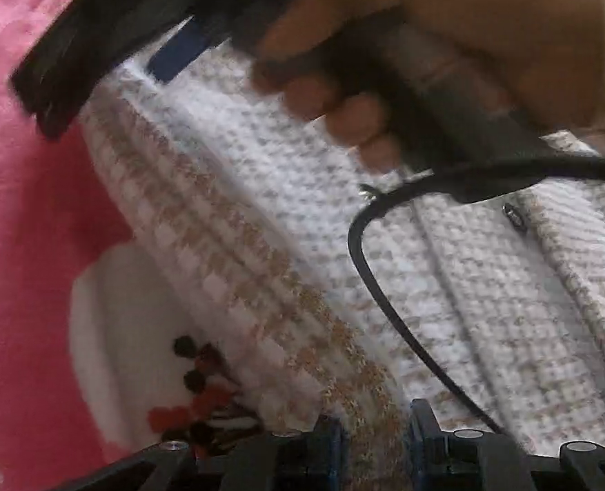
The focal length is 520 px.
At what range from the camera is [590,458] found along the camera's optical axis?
3.11 inches

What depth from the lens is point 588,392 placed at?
10.44 inches

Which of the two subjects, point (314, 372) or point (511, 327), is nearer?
point (314, 372)

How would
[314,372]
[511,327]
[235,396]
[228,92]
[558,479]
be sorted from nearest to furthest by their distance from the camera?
[558,479], [314,372], [235,396], [511,327], [228,92]

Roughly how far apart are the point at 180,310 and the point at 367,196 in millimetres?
140

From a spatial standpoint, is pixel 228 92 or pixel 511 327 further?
pixel 228 92

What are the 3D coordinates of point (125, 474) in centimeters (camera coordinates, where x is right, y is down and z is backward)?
(-3.4, 4.1, -8.5)

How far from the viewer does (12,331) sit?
196mm

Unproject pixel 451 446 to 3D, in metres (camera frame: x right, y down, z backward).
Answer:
(0.031, 0.042, -0.100)

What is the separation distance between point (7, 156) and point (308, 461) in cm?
23.8

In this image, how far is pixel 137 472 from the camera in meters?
0.086

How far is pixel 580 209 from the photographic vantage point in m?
0.412

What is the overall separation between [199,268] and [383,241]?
5.94 inches

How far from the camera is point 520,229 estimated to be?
360 mm

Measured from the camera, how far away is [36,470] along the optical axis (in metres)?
0.167

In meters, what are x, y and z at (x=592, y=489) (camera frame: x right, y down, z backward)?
(0.047, 0.040, -0.068)

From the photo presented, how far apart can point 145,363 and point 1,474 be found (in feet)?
0.261

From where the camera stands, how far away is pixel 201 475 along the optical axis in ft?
0.292

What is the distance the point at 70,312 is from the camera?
214 mm

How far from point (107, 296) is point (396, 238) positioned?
0.170 metres

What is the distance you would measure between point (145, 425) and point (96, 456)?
0.025 metres

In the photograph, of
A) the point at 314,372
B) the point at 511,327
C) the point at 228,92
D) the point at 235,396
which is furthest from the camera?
the point at 228,92

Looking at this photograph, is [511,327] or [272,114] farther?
[272,114]
